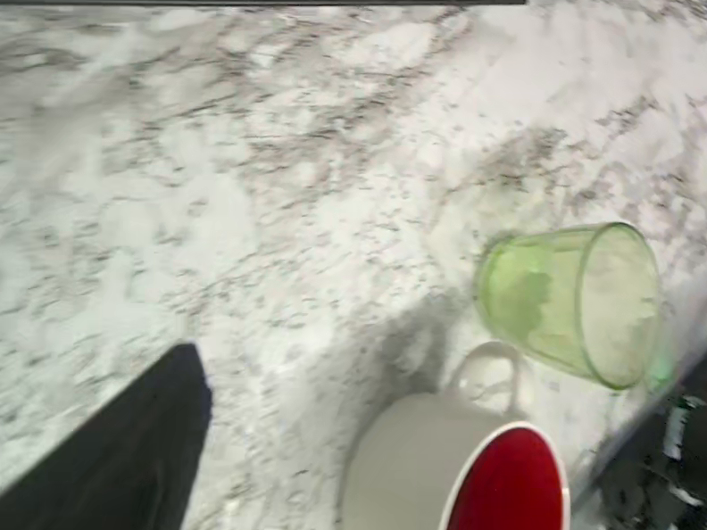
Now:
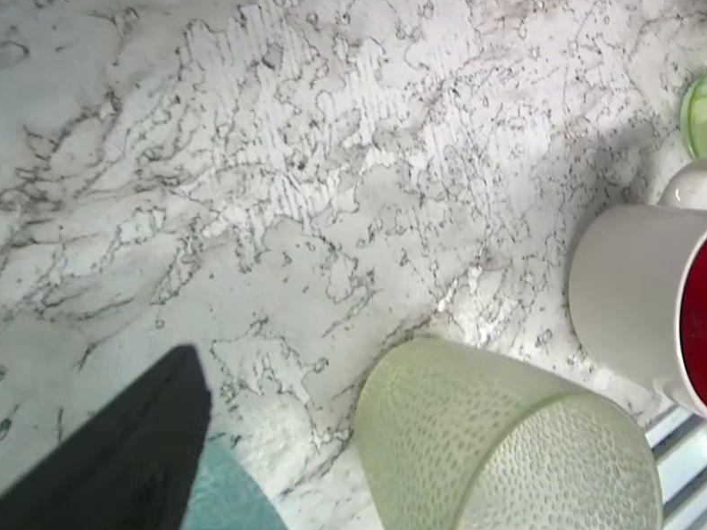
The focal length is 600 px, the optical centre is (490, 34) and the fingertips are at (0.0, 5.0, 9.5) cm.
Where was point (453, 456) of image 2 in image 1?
out of view
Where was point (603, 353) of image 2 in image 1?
out of view
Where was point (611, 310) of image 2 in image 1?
out of view
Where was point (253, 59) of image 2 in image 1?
out of view
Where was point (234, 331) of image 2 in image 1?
out of view
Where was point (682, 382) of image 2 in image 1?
out of view
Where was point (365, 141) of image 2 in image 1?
[102, 372]
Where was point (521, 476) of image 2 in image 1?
out of view
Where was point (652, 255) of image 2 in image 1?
[425, 469]
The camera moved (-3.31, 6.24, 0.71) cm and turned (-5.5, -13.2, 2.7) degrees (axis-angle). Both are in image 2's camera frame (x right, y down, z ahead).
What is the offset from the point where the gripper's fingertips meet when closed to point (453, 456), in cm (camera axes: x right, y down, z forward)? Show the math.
Match in image 1: out of view, so can't triangulate
Depth by eye ≈ 17.5 cm
Right of the camera ≈ -1.1 cm
Down from the camera ≈ 11.5 cm
From the fingertips = (right, down, depth) - fingertips = (-1.1, 11.5, 17.5) - (0.0, 5.0, 9.5) = (-1.1, 6.5, 8.0) cm
Between the fingers? no
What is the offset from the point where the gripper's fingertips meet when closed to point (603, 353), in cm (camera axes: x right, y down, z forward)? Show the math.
Match in image 1: out of view, so can't triangulate
Depth by eye ≈ 30.1 cm
Right of the camera ≈ 5.6 cm
Down from the camera ≈ 15.0 cm
From the fingertips = (right, down, depth) - fingertips = (5.6, 15.0, 30.1) - (0.0, 5.0, 9.5) = (5.6, 10.0, 20.6) cm
Between the fingers? no
